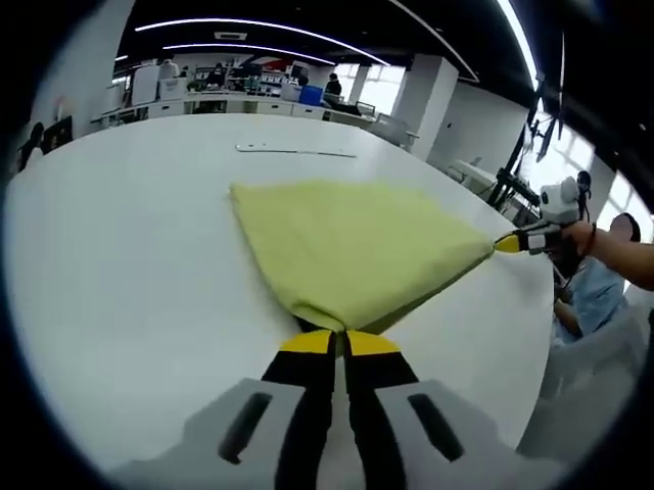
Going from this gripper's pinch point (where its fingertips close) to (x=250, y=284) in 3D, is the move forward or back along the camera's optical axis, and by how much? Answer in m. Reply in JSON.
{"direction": "forward", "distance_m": 0.021}

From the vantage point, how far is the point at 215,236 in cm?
17.1

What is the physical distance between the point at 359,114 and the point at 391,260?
2.940m

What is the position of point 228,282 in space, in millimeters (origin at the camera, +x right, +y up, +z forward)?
(-79, -30, 140)

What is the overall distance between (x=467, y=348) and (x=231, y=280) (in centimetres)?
19.8

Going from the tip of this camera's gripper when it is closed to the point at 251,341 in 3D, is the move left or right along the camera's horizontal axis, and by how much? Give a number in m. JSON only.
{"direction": "left", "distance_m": 0.048}

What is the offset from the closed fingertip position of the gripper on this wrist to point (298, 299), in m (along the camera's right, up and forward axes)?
(-0.021, 0.013, 0.007)

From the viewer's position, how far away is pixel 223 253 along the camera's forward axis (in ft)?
0.522

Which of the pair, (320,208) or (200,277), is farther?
(320,208)

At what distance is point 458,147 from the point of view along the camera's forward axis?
4.121 metres

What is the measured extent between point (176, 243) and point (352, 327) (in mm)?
159

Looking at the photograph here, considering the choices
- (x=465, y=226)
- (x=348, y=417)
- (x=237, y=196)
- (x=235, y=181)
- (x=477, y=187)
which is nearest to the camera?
(x=348, y=417)

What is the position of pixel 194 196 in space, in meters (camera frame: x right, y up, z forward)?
(-0.167, 0.051, 0.210)

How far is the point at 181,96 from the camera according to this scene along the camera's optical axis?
130.0cm

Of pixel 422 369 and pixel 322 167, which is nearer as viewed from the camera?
pixel 422 369

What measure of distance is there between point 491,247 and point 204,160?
1.655 ft

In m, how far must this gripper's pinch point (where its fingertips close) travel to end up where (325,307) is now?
0.011

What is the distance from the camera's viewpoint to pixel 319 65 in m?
5.660

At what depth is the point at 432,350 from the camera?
136 mm

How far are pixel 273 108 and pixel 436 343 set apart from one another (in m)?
2.401

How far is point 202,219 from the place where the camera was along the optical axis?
183 mm

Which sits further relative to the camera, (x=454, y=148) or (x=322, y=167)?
(x=454, y=148)

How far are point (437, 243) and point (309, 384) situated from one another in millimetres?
236

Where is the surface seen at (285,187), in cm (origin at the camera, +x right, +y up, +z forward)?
(-6.7, 6.9, 27.1)

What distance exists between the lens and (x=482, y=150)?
3651 mm

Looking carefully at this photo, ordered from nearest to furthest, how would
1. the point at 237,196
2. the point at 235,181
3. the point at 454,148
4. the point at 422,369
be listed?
the point at 422,369 < the point at 237,196 < the point at 235,181 < the point at 454,148

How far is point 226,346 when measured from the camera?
0.104m
